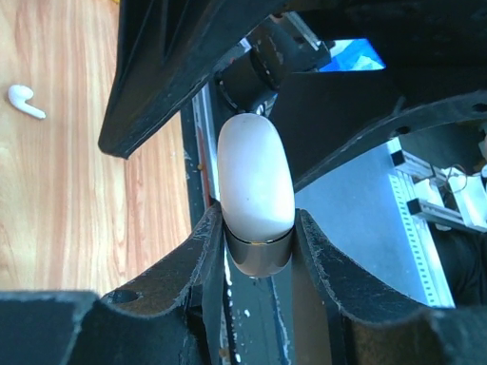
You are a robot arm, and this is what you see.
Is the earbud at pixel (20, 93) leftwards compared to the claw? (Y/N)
Y

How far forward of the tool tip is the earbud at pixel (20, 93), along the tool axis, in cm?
Close to 16.0 cm.

